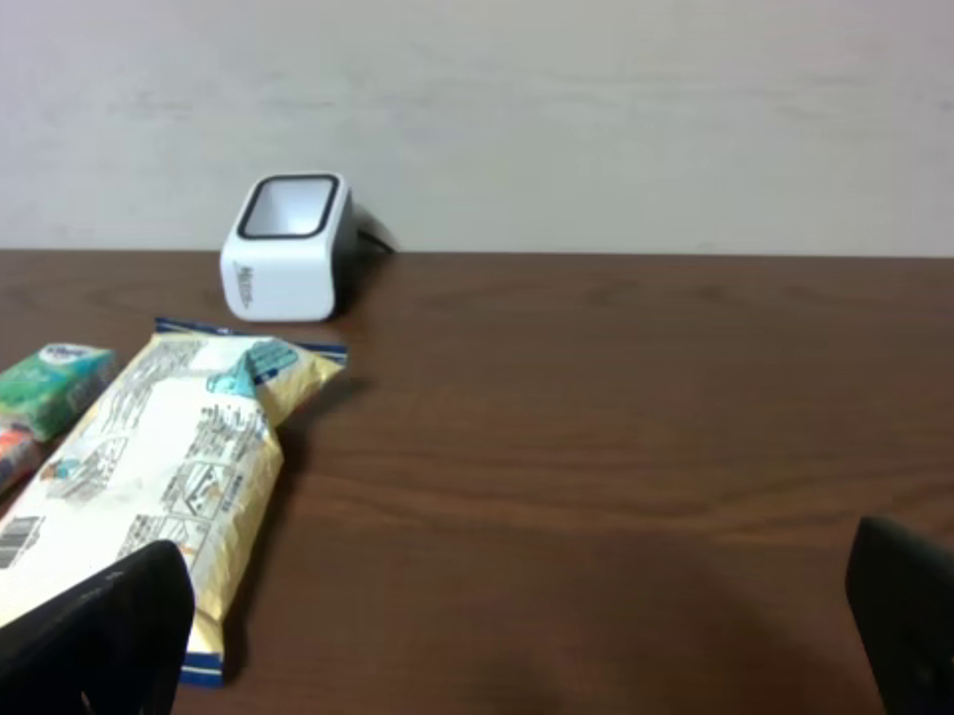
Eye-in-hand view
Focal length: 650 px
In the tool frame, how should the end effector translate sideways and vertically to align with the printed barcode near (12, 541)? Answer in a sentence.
The gripper should go 8.5 inches left and 4.7 inches down.
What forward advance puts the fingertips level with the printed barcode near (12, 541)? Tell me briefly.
Roughly 5.8 inches.
